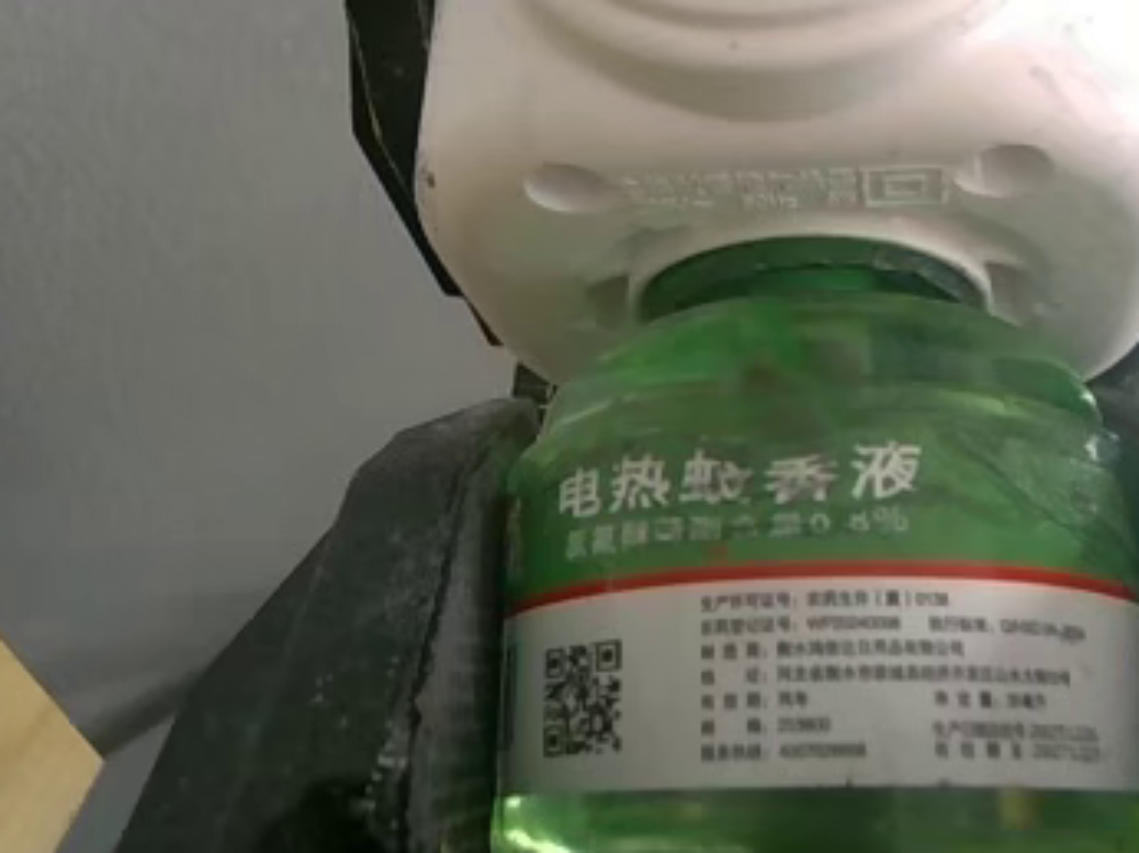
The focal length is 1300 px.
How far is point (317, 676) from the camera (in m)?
0.07
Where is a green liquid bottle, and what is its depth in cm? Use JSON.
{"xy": [821, 633], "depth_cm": 6.9}
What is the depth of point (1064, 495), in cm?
7.5
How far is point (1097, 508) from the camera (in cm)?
7.7
